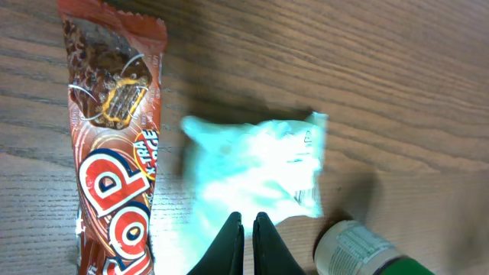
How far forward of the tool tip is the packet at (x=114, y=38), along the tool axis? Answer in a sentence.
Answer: Only counting the approach direction, the packet at (x=114, y=38) is forward of the fingertip plane by 6.0 centimetres.
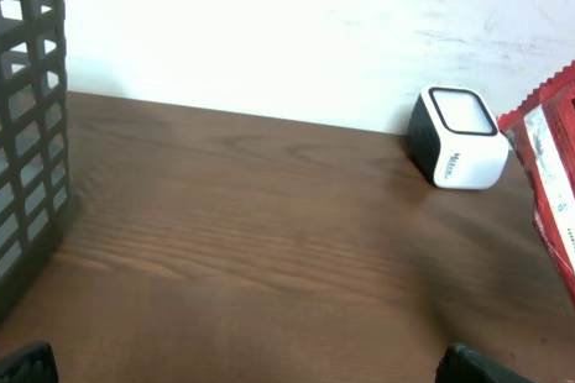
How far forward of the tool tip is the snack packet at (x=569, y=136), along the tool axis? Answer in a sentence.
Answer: Only counting the approach direction, the snack packet at (x=569, y=136) is forward of the fingertip plane by 12.2 centimetres.
